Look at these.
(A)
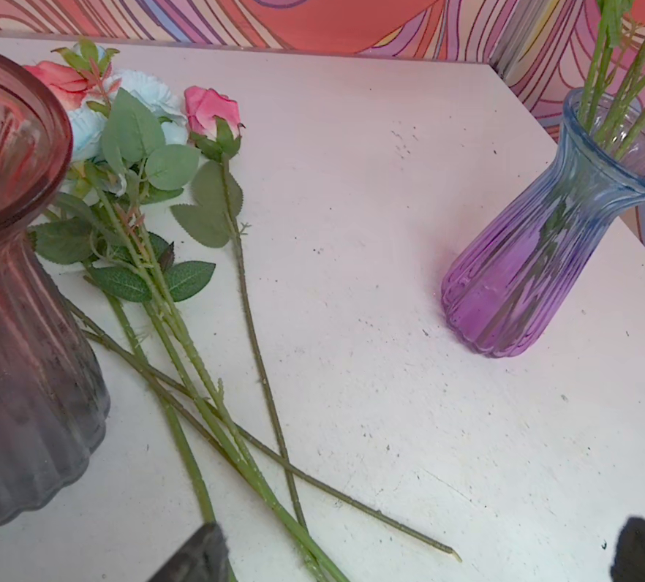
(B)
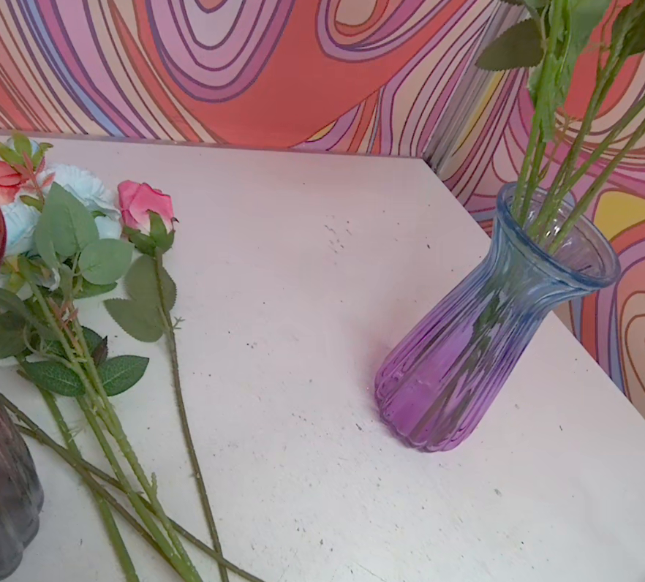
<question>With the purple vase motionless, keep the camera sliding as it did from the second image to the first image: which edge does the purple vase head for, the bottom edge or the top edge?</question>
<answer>The top edge</answer>
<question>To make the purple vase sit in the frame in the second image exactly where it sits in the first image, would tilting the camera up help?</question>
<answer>No</answer>
